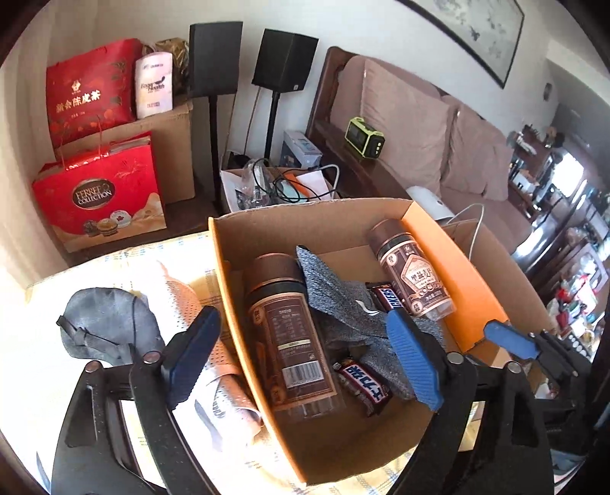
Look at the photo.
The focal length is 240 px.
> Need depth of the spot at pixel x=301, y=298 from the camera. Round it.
The depth is 21 centimetres.
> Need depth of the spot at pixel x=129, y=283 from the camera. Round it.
The depth is 23 centimetres.
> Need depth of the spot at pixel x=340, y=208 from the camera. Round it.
The depth is 29 centimetres.
